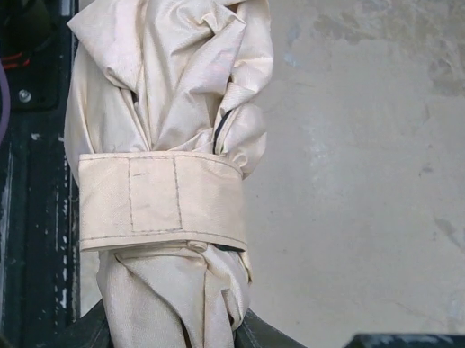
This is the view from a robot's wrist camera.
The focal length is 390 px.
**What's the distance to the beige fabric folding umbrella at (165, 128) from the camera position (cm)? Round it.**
about 12cm

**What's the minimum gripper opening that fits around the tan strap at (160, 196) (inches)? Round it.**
about 1in

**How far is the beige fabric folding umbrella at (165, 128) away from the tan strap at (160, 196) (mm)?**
about 22mm

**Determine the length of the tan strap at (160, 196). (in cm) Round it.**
about 5cm

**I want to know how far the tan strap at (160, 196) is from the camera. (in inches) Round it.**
about 4in

